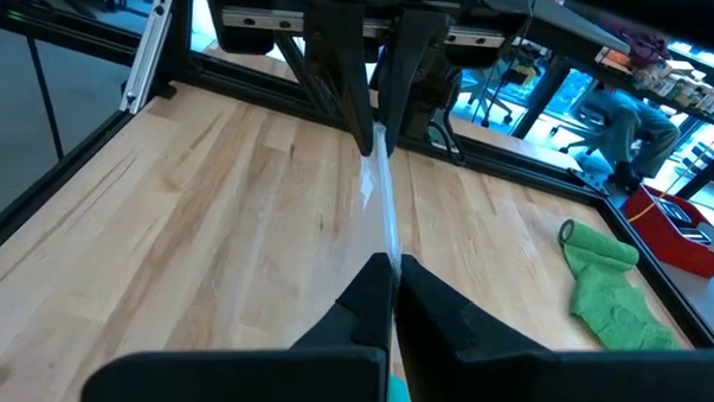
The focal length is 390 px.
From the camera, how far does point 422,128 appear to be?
594 millimetres

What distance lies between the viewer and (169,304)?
0.294 meters

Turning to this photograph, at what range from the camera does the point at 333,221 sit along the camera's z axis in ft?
1.395

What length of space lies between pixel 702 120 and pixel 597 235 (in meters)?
2.166

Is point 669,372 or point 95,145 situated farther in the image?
point 95,145

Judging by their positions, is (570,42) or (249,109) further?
(570,42)

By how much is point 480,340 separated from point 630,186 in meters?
3.375

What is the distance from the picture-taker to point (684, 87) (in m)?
1.895

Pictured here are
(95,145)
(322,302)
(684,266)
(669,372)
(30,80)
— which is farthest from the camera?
(684,266)

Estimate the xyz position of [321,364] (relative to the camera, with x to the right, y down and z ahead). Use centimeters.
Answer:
(-0.3, 1.5, 3.5)

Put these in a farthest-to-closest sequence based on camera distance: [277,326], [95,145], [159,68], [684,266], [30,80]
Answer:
[684,266]
[30,80]
[159,68]
[95,145]
[277,326]

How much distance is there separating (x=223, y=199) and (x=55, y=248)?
5.68 inches

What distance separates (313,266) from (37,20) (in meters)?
0.507

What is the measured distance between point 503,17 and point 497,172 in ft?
1.407

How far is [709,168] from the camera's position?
9.709ft

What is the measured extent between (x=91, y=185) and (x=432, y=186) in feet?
1.316

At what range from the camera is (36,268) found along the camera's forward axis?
0.282m

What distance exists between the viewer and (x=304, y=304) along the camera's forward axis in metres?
0.333

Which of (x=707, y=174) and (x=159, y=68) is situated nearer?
(x=159, y=68)

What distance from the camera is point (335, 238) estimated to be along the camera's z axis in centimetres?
40.5

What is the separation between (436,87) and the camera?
1.764 feet

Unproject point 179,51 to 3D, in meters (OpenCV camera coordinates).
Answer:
(-0.237, -0.199, 0.511)

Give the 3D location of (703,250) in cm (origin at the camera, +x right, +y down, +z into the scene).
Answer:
(196.3, 28.2, 214.9)
